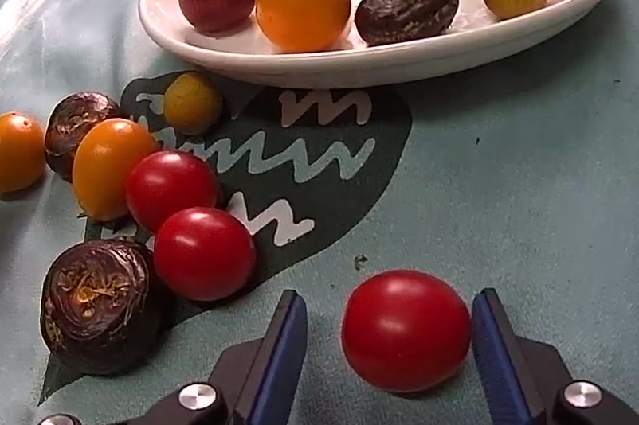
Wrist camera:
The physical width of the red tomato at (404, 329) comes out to 30 millimeters.
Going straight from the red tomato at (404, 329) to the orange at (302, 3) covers 131 millimeters.
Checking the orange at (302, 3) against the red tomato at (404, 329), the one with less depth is the red tomato.
